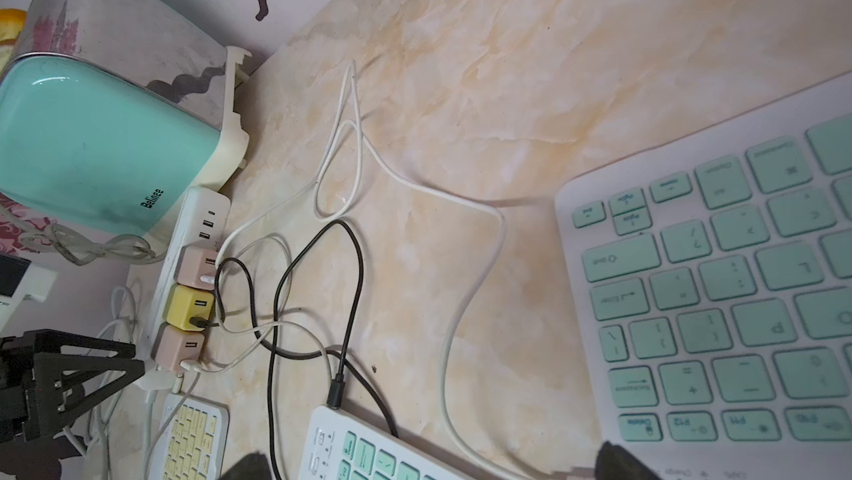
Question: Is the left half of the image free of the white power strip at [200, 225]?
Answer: no

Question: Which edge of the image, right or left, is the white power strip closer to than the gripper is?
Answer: left

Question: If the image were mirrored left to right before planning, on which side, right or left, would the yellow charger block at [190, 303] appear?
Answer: right

